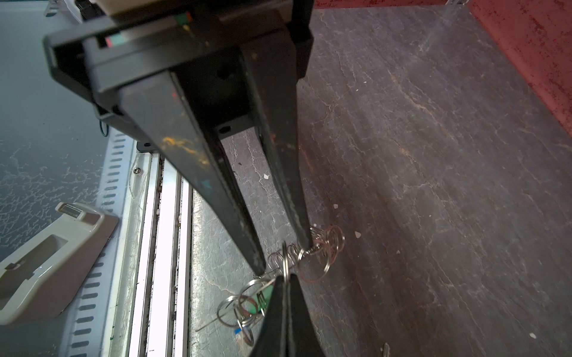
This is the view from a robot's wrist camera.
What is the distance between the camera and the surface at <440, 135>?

roughly 37.0 cm

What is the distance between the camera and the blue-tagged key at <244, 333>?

roughly 23.4 cm

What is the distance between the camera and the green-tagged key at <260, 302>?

roughly 24.3 cm

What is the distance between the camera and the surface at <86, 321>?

roughly 23.3 cm

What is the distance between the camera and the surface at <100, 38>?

roughly 7.3 cm

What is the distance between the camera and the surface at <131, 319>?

roughly 23.7 cm

